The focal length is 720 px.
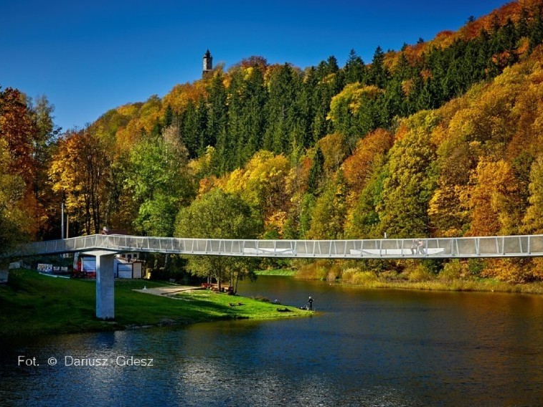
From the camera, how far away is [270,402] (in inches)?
1552

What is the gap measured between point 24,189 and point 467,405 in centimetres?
4818

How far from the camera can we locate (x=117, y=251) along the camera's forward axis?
62450mm

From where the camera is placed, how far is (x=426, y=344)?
184 ft

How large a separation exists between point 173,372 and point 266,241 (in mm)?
14075

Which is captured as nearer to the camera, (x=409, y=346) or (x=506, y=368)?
(x=506, y=368)

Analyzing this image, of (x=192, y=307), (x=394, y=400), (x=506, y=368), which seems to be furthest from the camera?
(x=192, y=307)

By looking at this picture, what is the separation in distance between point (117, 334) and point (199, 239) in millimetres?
10384

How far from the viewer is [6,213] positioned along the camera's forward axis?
5861cm

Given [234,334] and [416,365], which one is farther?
[234,334]

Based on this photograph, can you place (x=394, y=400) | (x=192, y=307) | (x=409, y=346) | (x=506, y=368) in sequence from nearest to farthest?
1. (x=394, y=400)
2. (x=506, y=368)
3. (x=409, y=346)
4. (x=192, y=307)

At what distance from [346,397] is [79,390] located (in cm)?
1524

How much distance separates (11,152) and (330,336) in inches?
1658

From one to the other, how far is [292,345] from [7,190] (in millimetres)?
27756

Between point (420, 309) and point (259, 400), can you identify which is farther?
point (420, 309)

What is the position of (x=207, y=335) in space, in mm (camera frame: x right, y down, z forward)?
(-5318, 11023, 59912)

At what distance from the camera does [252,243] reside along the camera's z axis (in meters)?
59.1

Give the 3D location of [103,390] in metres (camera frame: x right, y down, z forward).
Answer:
(-9.66, 10.76, 41.30)

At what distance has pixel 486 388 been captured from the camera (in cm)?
4183

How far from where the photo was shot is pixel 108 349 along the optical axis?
52041 millimetres

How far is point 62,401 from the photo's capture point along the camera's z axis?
38.6 metres

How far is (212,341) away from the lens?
5702 cm

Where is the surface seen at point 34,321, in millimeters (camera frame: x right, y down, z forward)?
(-19638, 9762, 59241)
